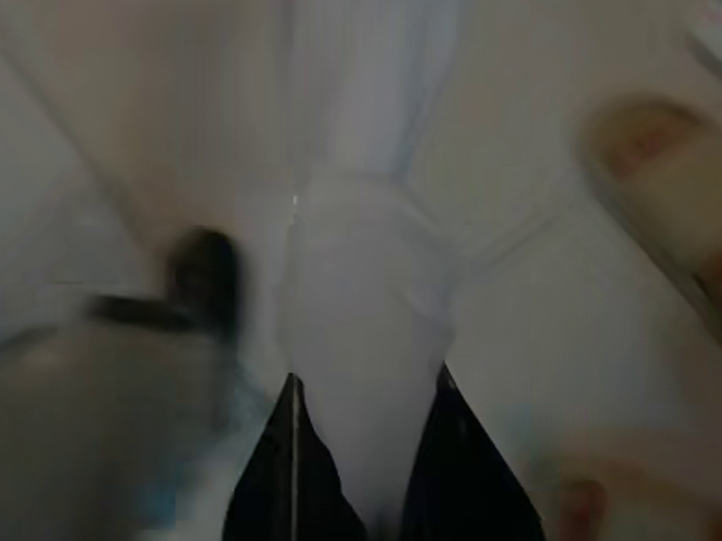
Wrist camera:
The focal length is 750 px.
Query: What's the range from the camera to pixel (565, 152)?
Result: 27.6 inches.
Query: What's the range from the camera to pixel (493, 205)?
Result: 27.3 inches.
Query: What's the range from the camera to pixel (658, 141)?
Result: 26.3 inches.
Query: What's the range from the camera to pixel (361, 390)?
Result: 3.1 inches.
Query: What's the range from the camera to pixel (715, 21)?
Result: 27.1 inches.
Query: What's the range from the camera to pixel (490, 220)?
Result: 27.3 inches.
